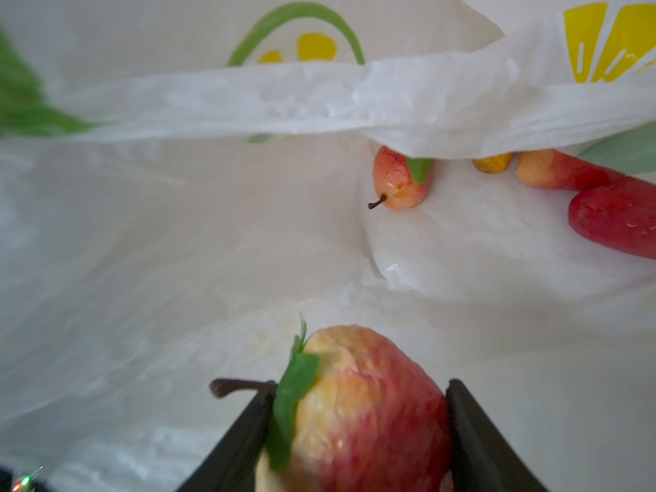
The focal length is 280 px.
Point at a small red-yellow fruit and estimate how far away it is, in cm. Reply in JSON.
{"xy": [398, 183], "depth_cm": 23.7}
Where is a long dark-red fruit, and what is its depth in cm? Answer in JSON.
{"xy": [646, 223], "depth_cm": 17.4}
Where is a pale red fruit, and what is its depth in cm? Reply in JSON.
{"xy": [557, 173], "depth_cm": 21.3}
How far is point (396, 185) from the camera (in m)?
0.238
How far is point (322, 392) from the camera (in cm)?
7.0
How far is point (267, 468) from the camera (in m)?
0.063
